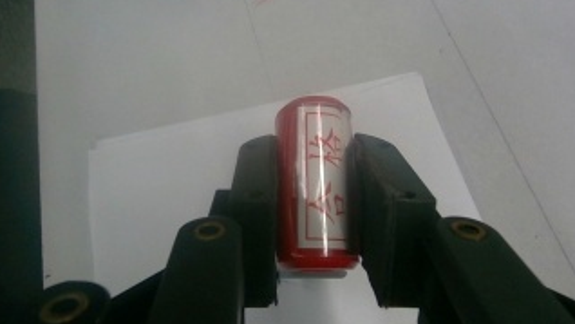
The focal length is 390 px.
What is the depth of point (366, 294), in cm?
14.6
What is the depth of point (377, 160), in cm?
8.8
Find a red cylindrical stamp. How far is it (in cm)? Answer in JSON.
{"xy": [313, 127], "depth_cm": 9.6}
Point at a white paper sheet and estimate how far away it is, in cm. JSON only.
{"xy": [160, 169], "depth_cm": 16.7}
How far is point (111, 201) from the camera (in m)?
0.162
